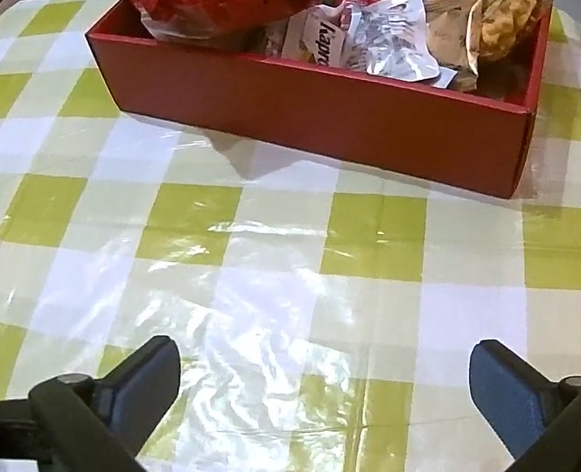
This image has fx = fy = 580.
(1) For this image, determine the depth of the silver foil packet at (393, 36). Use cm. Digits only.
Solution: 34.4
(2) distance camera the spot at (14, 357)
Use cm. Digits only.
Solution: 30.4
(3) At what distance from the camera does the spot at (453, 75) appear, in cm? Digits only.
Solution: 32.3
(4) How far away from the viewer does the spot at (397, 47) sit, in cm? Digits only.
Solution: 34.4
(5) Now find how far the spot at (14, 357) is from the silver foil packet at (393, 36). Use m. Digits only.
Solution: 0.301
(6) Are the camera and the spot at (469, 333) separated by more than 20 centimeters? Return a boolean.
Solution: True
